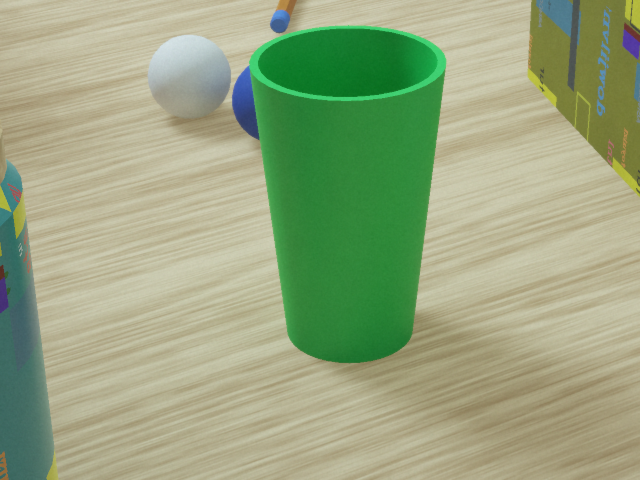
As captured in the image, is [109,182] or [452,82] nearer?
[109,182]

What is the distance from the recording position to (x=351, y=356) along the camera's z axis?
1.826ft

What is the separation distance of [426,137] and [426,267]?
0.107m

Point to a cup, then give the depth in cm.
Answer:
(348, 180), 51.4 cm

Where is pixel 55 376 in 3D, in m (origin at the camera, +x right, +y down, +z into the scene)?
(-0.095, 0.049, 0.554)

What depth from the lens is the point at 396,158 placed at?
515 millimetres

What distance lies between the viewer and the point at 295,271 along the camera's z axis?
1.789 ft

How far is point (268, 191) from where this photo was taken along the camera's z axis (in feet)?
1.780

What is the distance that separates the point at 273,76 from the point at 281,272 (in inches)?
2.76

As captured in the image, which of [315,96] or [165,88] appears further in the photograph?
[165,88]

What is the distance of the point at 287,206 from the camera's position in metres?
0.531

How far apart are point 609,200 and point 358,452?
209mm

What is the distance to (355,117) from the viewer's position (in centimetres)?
50.1

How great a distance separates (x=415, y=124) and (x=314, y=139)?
3.4cm

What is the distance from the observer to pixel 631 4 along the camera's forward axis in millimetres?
648

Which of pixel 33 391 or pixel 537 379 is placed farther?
pixel 537 379

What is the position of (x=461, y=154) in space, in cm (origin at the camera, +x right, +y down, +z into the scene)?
(6.5, -3.9, 70.8)

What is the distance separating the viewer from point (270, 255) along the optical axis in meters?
0.628
